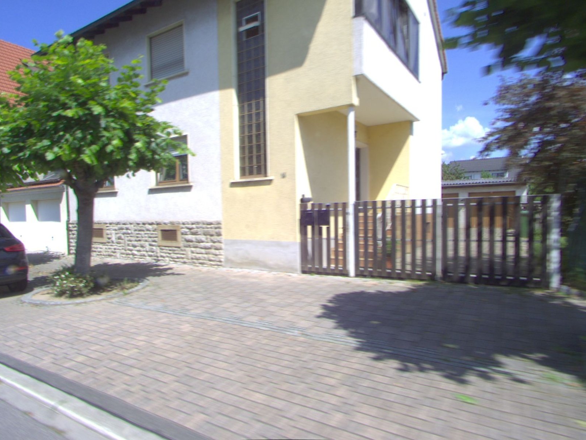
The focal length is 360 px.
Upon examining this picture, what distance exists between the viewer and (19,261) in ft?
23.5

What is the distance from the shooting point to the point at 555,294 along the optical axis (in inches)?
233

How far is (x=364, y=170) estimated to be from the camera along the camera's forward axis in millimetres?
12178

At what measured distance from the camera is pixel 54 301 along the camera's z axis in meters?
6.35

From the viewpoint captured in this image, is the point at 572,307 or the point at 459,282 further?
the point at 459,282

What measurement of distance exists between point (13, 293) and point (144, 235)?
4205 millimetres

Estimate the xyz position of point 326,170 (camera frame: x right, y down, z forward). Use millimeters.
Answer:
(890, -1257, 9555)

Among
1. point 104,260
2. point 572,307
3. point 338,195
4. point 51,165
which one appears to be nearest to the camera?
point 572,307

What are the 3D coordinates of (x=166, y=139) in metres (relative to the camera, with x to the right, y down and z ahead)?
(-2.56, -1.55, 7.21)

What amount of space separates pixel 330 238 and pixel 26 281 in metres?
6.68

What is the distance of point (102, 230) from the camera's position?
12.9m

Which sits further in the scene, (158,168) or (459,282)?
(158,168)

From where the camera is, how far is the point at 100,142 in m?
6.15

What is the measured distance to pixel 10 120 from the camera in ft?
18.5

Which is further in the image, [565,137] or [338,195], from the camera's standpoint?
[338,195]

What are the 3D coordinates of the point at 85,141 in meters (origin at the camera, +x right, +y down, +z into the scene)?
(-3.48, -1.27, 5.97)

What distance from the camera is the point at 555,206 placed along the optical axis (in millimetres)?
6077

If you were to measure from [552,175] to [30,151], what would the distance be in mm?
8997

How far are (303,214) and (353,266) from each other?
159 centimetres

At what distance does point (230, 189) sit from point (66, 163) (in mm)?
3711

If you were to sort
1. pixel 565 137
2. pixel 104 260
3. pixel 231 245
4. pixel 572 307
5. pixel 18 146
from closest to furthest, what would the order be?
pixel 572 307
pixel 565 137
pixel 18 146
pixel 231 245
pixel 104 260

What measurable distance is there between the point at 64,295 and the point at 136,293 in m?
1.44

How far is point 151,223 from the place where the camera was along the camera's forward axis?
36.4 feet
